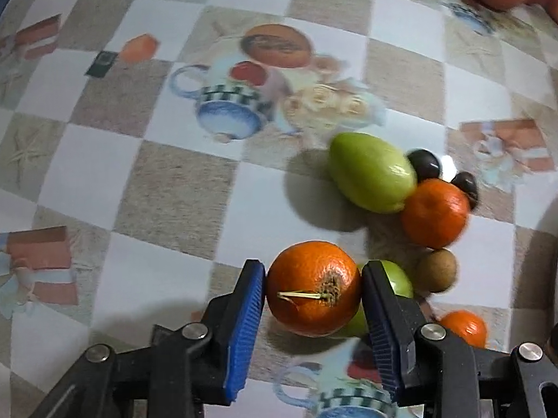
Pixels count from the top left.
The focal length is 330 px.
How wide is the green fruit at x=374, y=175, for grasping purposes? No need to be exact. 0.05 metres
